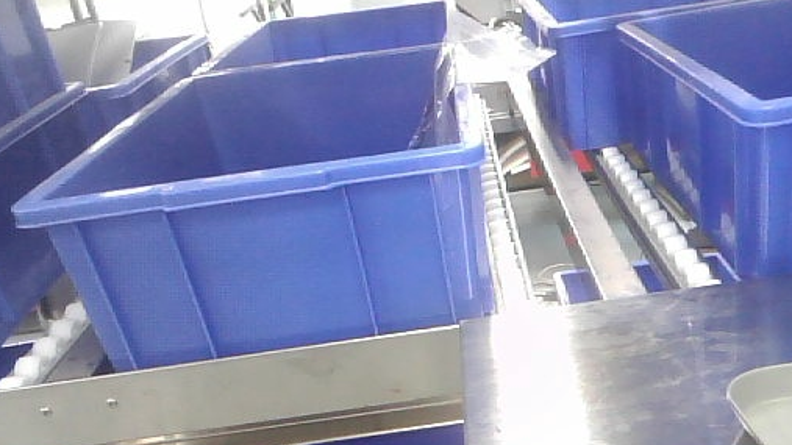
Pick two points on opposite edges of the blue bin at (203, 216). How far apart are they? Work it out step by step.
True size ≈ 32.0 cm
Edge pixels: (53, 238), (478, 178)
Apparent size = √((478 - 53)² + (238 - 178)²) = 429 px
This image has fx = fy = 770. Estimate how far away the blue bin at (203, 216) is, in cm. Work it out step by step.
Depth = focal length · true size / apparent size = 770 · 32.0 / 429 = 57.4 cm
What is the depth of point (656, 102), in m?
0.873
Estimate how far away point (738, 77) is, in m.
0.983
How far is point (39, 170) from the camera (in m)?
0.853
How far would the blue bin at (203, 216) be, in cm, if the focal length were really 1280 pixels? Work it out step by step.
Depth = focal length · true size / apparent size = 1280 · 32.0 / 429 = 95.5 cm
